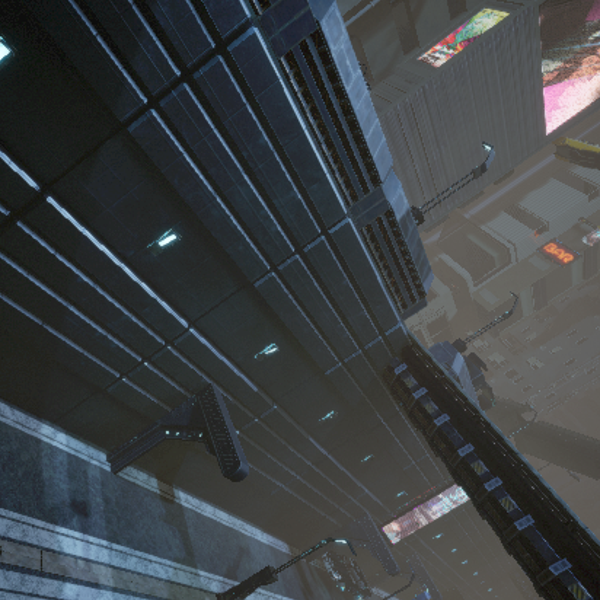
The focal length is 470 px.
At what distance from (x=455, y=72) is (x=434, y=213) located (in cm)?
853

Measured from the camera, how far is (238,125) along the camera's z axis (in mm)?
11359

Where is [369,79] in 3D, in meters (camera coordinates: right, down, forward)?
(3.77, -12.67, 28.25)

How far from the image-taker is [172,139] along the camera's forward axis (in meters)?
10.8

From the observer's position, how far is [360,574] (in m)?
30.4

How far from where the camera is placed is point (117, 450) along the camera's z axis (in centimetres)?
1628

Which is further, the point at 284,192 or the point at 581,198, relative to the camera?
the point at 581,198

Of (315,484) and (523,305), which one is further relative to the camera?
(523,305)

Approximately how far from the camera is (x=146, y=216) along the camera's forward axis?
468 inches

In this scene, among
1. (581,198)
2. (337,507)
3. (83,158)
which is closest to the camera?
(83,158)

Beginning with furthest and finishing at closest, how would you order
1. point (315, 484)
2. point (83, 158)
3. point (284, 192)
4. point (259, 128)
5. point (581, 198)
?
1. point (581, 198)
2. point (315, 484)
3. point (284, 192)
4. point (259, 128)
5. point (83, 158)

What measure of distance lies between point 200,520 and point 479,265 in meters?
42.4

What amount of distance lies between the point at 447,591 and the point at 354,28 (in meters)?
53.1

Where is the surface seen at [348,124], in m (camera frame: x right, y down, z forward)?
(1.25, -4.81, 13.36)

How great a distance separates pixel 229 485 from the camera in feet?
70.7

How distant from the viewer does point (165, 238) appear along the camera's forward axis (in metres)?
12.3

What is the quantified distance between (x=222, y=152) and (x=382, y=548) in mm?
25320

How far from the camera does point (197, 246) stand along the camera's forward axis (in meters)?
13.1

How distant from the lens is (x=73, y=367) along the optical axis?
13480 millimetres

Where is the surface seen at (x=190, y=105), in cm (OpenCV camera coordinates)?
(-255, -442, 1058)

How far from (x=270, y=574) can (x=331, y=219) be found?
13.2 meters

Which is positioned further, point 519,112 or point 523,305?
point 523,305

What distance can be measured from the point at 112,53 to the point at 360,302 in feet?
36.2
